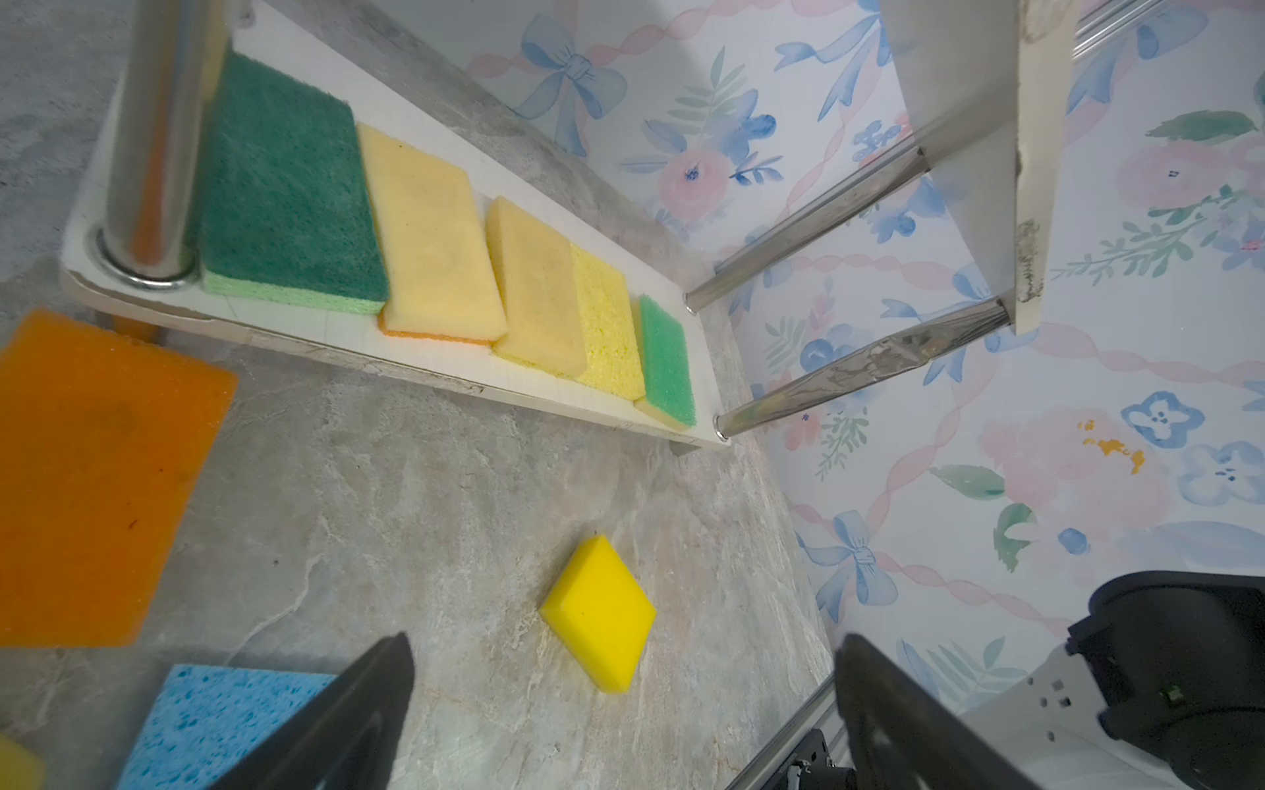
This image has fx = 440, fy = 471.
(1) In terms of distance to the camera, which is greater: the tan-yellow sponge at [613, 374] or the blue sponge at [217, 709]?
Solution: The tan-yellow sponge
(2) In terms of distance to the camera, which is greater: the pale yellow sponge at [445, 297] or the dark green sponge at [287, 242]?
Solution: The pale yellow sponge
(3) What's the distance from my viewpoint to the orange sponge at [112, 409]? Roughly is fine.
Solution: 186 mm
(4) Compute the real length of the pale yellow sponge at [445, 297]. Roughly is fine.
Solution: 115 mm
